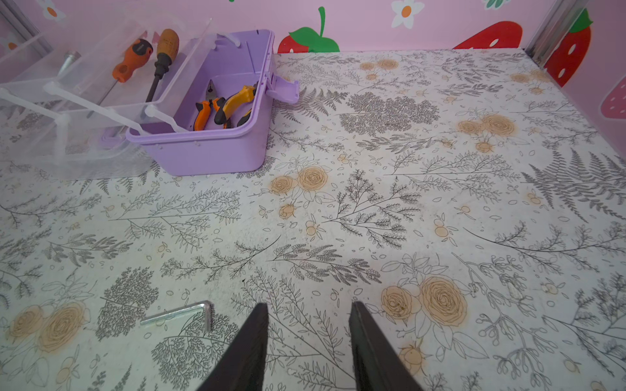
**Suppose a hand passes sideways just in front of the lens, blocking the purple latch at pixel 284,90 earlier than the amber-handled screwdriver at pixel 167,43. From which side, left or right, did it enter?**
right

**Reading this photo right to left, which comes first, the purple latch at pixel 284,90 or the amber-handled screwdriver at pixel 167,43?**
the purple latch

